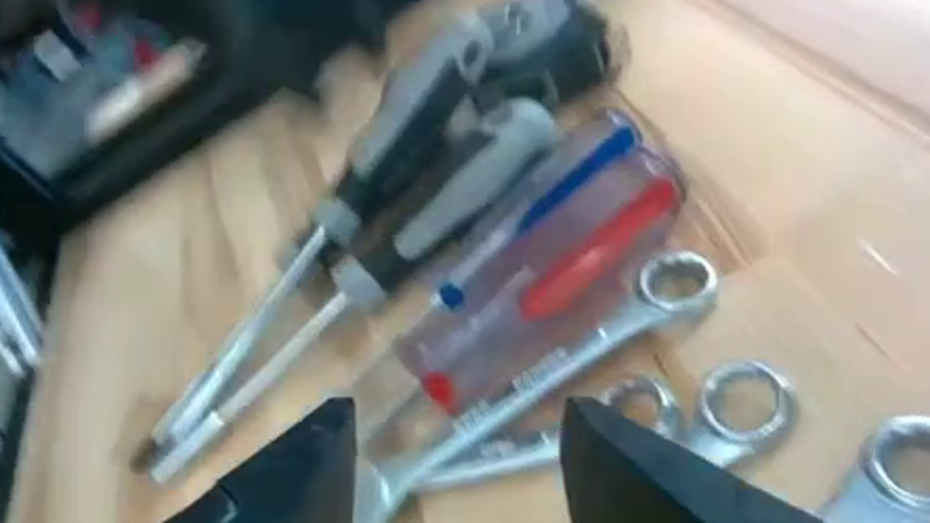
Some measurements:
Move the jaws to point at the grey-handled screwdriver @ column 511, row 137: how far each way? A rough figure will do. Don't use digits. -> right: two centimetres, then up: three centimetres
How far away does the grey-handled screwdriver @ column 511, row 137 sit from the point where this was shot? A rough figure will do. Don't use digits. -> twenty-four centimetres
